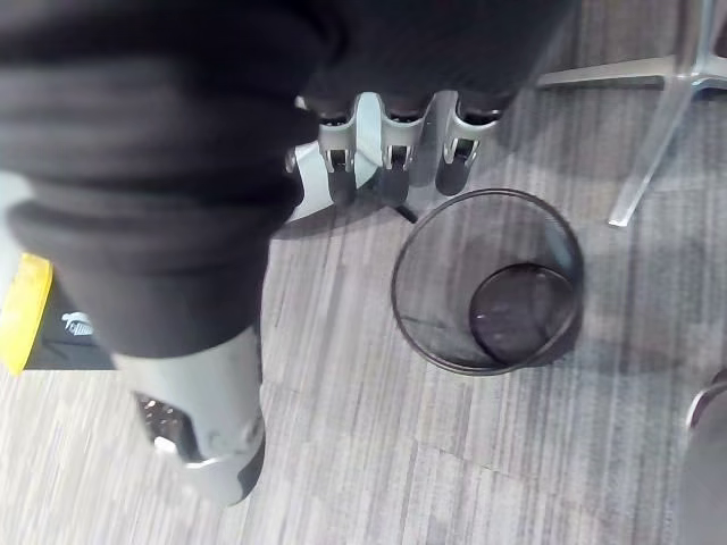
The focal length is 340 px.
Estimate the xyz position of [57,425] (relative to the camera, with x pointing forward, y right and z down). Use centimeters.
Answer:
(173.8, -151.1, 71.1)

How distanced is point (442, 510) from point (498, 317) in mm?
343

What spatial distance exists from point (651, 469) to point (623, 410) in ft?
0.250

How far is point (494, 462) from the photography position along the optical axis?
55.6 cm

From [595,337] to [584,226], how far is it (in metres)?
0.185

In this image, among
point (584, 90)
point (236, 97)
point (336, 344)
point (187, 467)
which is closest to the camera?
point (236, 97)

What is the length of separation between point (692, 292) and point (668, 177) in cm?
17.6

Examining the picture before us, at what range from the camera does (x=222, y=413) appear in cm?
6.1

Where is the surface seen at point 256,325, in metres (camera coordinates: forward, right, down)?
(0.063, -0.018, 0.007)

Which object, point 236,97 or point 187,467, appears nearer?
point 236,97

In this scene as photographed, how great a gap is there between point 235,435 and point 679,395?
0.602m

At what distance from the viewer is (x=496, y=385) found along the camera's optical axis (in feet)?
1.929

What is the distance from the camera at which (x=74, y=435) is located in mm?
1592

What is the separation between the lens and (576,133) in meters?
0.603

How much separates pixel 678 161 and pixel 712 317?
0.769ft

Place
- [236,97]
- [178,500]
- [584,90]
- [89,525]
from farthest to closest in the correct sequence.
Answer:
[89,525] → [178,500] → [584,90] → [236,97]

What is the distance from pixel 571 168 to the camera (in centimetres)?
59.6

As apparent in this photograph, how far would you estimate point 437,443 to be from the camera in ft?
2.041

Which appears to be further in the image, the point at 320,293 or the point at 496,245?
the point at 320,293

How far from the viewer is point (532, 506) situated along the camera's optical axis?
1.675 ft

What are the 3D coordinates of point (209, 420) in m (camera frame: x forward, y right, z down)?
(0.060, -0.025, 0.024)

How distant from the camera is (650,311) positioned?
0.488m

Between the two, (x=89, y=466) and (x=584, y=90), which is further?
(x=89, y=466)
